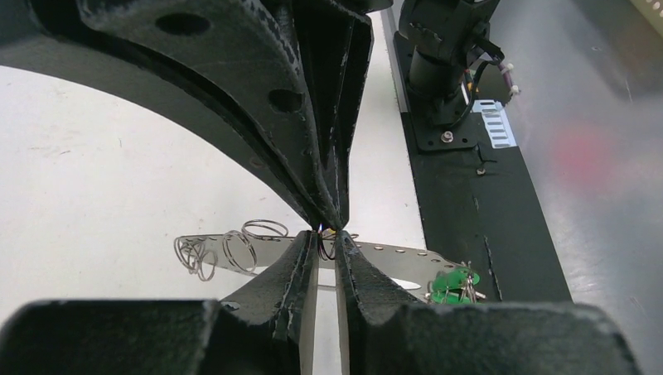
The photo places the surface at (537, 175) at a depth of 40.0 centimetres.
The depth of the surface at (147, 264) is 37.8 centimetres.
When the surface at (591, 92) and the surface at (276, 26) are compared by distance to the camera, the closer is the surface at (276, 26).
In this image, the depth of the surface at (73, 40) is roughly 6.3 centimetres.
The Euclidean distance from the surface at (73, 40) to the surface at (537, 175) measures 43.5 centimetres.
